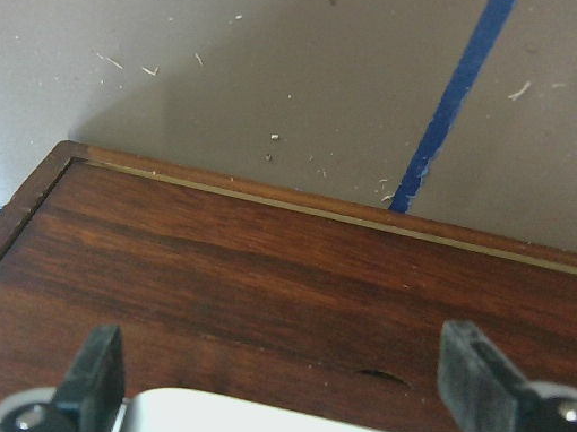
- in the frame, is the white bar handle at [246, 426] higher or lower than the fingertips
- Lower
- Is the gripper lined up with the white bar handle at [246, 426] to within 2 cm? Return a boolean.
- False
